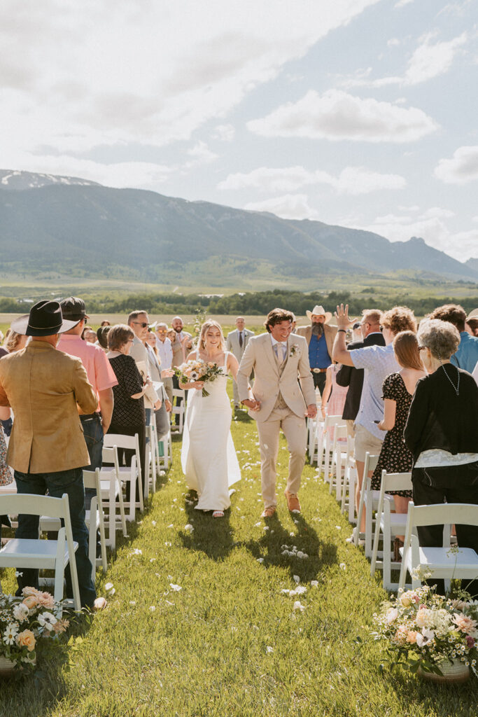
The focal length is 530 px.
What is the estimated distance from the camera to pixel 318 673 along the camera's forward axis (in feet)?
12.6

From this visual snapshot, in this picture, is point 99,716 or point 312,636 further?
point 312,636

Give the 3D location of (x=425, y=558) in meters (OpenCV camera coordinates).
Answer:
(1.41, 1.51, 4.04)

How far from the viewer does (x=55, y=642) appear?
146 inches

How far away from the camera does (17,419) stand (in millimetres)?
4348

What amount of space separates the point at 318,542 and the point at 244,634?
234cm

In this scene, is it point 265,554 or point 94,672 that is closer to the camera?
point 94,672

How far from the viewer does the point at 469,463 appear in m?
4.30

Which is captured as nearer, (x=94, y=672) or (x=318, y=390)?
(x=94, y=672)

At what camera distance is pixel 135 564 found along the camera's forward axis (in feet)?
19.0

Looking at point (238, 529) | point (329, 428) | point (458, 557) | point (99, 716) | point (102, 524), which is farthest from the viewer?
point (329, 428)

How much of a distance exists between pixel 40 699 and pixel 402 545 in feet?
12.1

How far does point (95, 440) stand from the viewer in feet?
18.5

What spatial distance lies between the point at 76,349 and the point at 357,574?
3.74 m

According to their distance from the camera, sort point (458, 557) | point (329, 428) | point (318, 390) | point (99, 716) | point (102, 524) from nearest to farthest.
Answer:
point (99, 716), point (458, 557), point (102, 524), point (329, 428), point (318, 390)

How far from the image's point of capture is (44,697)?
11.8 feet

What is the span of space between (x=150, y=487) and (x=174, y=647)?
4932 mm

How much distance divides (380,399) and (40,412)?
152 inches

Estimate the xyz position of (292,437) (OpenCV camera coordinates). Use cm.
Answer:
(74, 110, 740)

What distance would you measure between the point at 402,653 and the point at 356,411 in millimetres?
4132

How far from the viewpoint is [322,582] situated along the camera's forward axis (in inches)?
211

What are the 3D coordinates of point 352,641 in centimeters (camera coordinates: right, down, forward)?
(89, 222, 419)

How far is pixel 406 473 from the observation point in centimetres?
501
